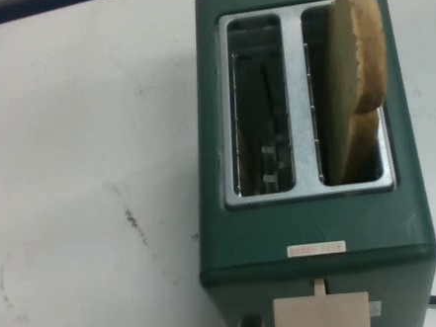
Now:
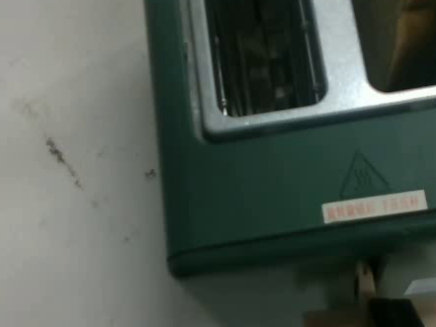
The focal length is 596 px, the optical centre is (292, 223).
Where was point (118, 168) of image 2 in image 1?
[173, 232]
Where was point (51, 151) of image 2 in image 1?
[128, 218]
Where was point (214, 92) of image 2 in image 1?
[232, 182]
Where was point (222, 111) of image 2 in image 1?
[238, 193]
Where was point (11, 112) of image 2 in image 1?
[102, 191]
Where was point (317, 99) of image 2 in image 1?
[290, 188]
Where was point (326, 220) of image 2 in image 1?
[289, 255]
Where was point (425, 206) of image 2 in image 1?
[344, 250]
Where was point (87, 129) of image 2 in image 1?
[154, 204]
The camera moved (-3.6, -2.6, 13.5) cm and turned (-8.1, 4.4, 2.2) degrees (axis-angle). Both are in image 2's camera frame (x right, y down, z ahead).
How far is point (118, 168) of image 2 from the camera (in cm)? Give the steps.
Match in image 1: (173, 232)
Lens distortion: small
Without the rotation = (173, 232) rotated by (8.1, -4.4, -2.2) degrees = (122, 152)
Shift in y = 152 - 168 = -16 px
Pixels from centre = 152 - 223 = -71 px
Depth = (focal length * move down - pixels from centre * move ahead) / shift = (596 * (-2.6) - (-71) * 13.5) / (-16) = (-1549.6 - (-958.5)) / (-16) = -591.1 / (-16) = 36.9 cm
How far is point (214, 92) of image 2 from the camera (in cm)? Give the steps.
Match in image 1: (232, 182)
Lens distortion: small
Without the rotation = (232, 182) rotated by (8.1, -4.4, -2.2) degrees = (180, 98)
Shift in x = 180 - 214 = -34 px
Pixels from centre = 180 - 292 = -112 px
Depth = (focal length * move right - pixels from centre * move ahead) / shift = (596 * (-3.6) - (-112) * 13.5) / (-34) = (-2145.6 - (-1512)) / (-34) = -633.6 / (-34) = 18.6 cm
